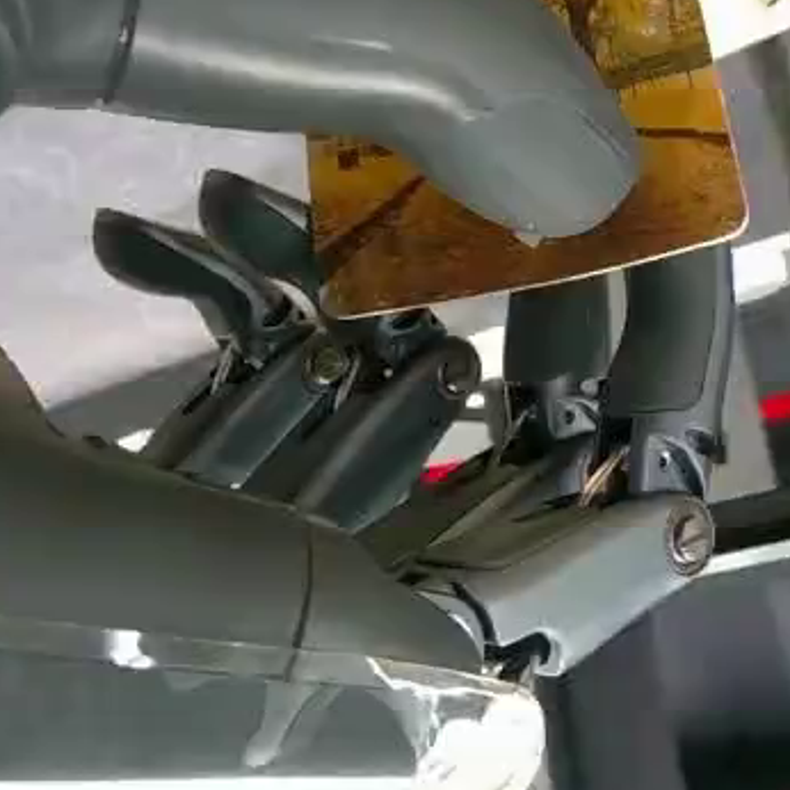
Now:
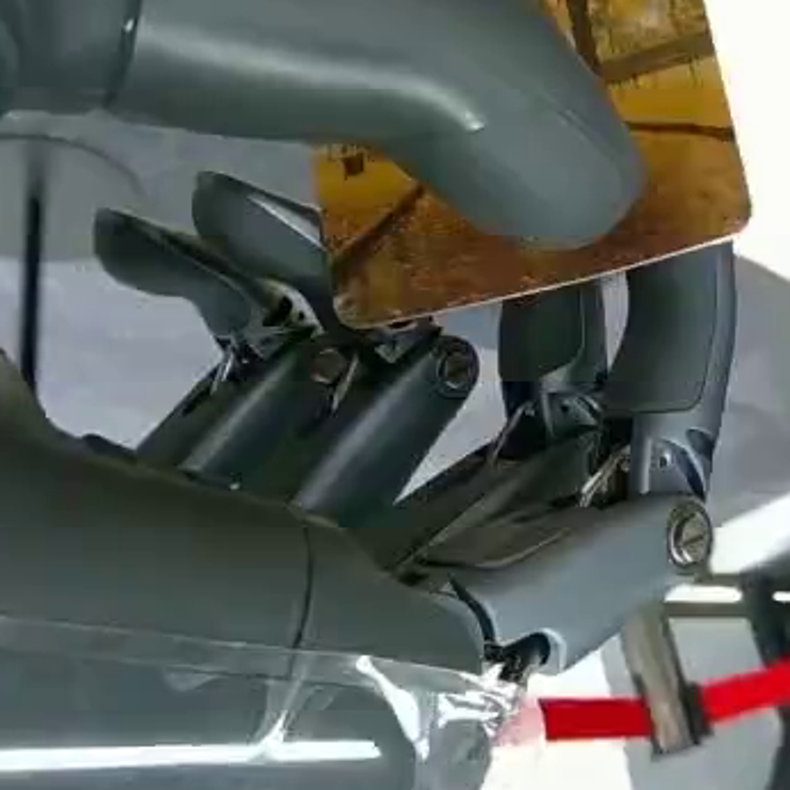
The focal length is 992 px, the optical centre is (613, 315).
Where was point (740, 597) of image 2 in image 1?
[487, 405]
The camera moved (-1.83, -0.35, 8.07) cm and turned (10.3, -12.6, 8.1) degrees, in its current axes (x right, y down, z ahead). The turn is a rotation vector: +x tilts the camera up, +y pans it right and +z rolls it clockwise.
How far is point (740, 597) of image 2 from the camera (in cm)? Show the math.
Same point in image 1: (487, 405)
Lens distortion: small
With the camera's turn undone = (487, 405) rotated by (-10.3, 12.6, -8.1) degrees = (733, 591)
Disparity in x = 733 − 740 = -7 px, too small to triangulate
Depth by eye ≈ 389.8 cm
